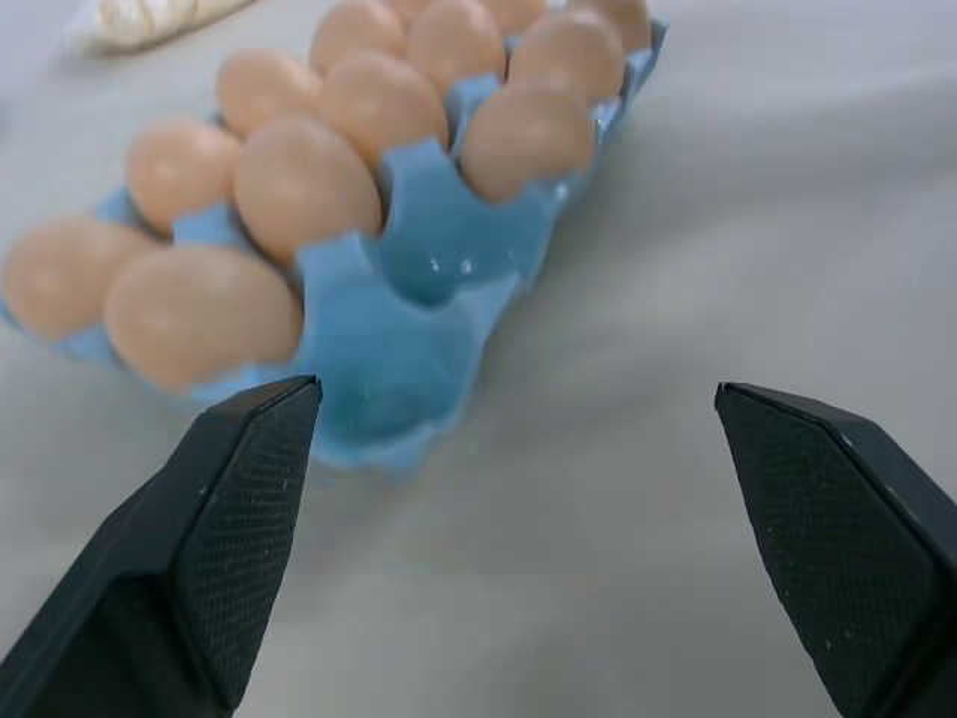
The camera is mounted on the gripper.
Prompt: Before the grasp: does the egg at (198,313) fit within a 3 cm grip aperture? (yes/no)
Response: No.

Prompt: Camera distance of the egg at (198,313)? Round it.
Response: 13 cm.

